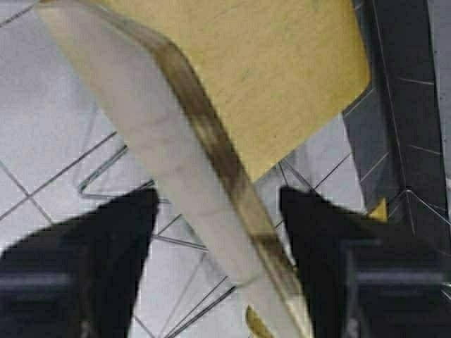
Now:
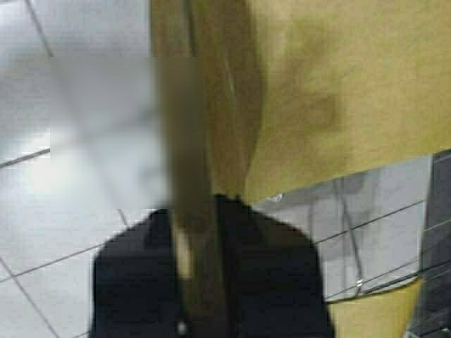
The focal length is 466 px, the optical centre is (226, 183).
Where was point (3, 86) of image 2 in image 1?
out of view
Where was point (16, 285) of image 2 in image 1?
out of view
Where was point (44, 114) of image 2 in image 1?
out of view
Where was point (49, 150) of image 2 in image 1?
out of view
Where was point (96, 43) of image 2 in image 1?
out of view
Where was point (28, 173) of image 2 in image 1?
out of view
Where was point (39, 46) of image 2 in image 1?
out of view
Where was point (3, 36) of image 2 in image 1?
out of view
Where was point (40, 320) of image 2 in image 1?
out of view
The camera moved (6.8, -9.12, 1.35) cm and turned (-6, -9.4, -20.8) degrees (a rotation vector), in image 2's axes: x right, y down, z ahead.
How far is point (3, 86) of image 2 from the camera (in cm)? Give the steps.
Same point in image 1: out of view, so can't triangulate
Depth ≈ 73.3 cm
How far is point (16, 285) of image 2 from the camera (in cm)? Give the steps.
Same point in image 1: out of view, so can't triangulate
Depth ≈ 94.9 cm
